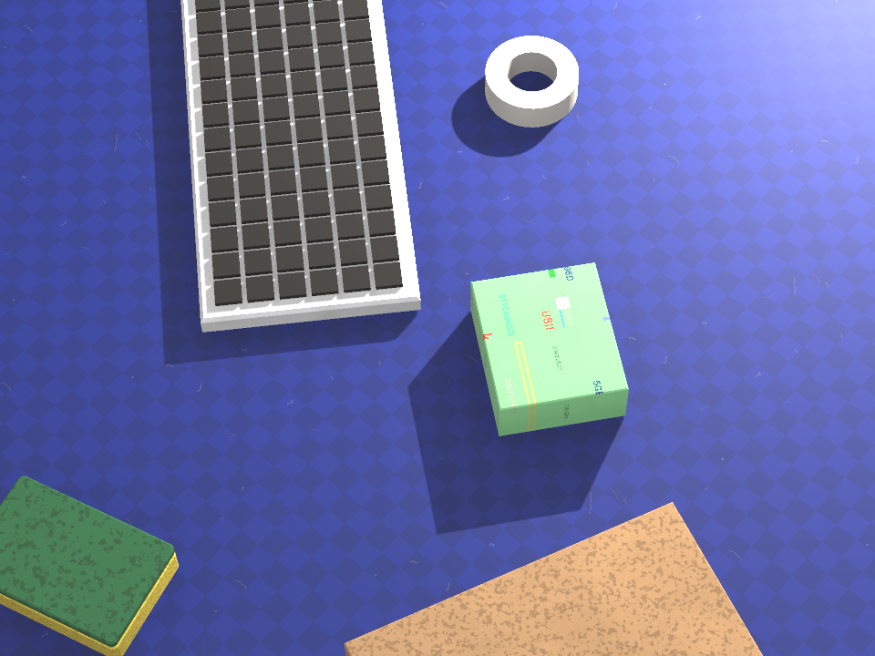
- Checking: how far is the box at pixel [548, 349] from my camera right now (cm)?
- ~115 centimeters
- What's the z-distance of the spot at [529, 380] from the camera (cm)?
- ~114 centimeters
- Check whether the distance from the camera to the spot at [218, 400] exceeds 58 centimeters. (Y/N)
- Y
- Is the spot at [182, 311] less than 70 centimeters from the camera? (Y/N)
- N
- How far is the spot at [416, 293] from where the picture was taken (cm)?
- ~120 centimeters
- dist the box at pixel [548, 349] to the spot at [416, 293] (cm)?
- ~9 centimeters
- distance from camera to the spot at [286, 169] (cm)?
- ~124 centimeters
